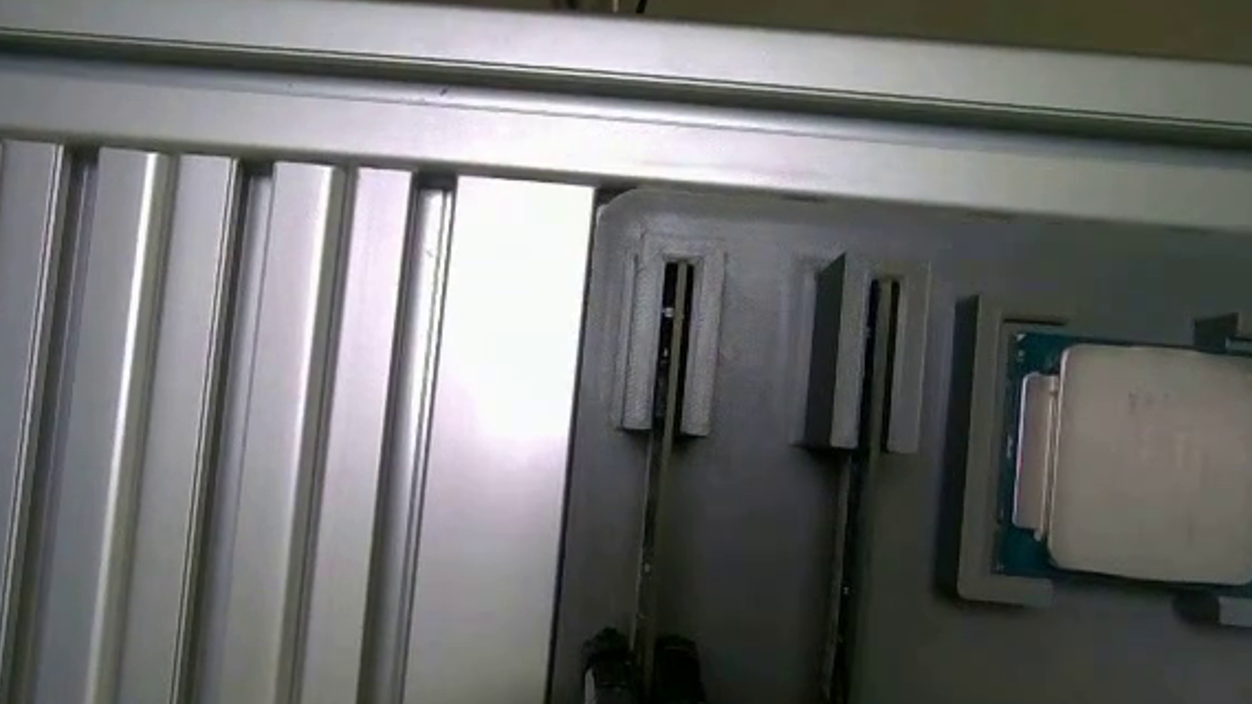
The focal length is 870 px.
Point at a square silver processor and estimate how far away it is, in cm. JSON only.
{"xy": [1158, 467], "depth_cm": 15.8}
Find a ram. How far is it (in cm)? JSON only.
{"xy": [648, 531], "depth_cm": 17.6}
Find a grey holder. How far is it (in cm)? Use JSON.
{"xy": [742, 601], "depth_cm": 17.5}
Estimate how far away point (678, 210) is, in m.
0.18
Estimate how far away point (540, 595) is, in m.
0.18
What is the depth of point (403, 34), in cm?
18.7
